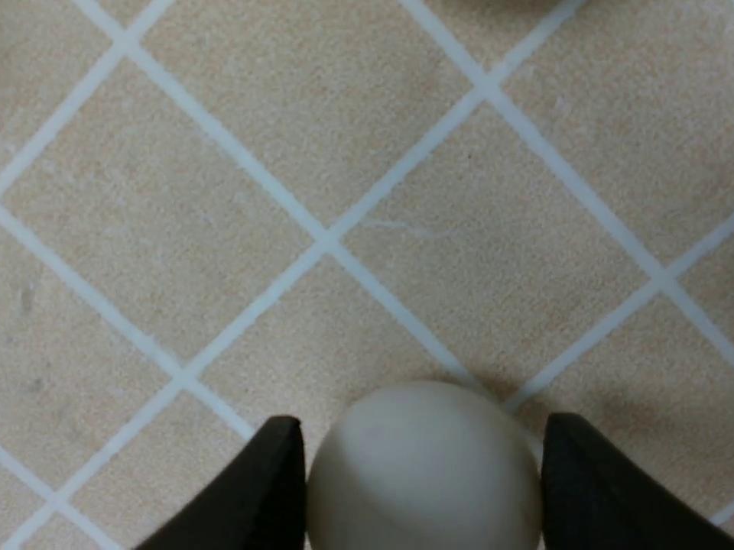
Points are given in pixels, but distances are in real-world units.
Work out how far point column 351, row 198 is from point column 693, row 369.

~72 mm.

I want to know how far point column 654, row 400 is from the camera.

~130 mm.

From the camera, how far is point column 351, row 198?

~124 mm.

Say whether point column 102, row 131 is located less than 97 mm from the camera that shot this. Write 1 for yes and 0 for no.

0

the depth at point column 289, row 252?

~127 mm.

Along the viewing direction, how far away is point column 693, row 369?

~128 mm.

